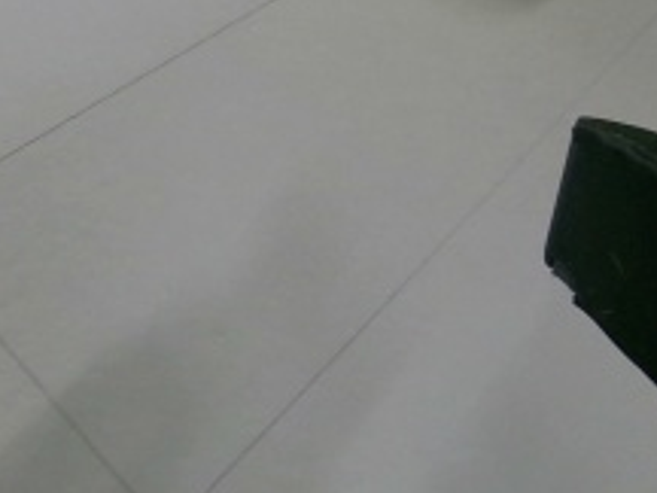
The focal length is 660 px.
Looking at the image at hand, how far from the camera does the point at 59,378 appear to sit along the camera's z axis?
13.2cm

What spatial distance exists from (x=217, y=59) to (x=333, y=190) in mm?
54

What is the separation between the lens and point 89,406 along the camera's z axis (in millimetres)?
131

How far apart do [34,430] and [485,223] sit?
12.5 cm

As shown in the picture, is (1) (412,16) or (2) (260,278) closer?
(2) (260,278)

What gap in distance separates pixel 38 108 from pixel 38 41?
0.99 inches

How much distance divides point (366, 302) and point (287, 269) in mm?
21

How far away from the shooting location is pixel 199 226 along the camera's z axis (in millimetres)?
160

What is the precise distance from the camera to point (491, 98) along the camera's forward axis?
21.5 centimetres

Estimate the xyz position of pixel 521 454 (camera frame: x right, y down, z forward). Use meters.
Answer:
(0.041, 0.046, 0.156)

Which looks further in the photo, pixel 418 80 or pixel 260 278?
pixel 418 80

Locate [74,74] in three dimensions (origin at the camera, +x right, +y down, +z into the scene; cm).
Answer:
(-7.0, -4.8, 17.2)

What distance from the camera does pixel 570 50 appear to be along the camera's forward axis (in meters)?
0.239

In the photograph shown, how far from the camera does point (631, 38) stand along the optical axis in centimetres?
25.2

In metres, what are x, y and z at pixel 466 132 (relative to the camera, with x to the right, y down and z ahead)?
(0.040, -0.034, 0.204)

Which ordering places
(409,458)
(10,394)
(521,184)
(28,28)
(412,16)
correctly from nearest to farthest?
1. (10,394)
2. (409,458)
3. (28,28)
4. (521,184)
5. (412,16)

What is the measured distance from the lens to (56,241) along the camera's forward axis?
0.481 feet

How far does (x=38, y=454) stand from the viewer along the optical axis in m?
0.124

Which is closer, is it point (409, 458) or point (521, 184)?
point (409, 458)

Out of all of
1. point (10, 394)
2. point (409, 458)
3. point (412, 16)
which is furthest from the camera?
point (412, 16)

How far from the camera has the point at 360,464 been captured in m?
0.143

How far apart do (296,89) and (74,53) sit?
6.5 centimetres

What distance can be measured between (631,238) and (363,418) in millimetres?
79
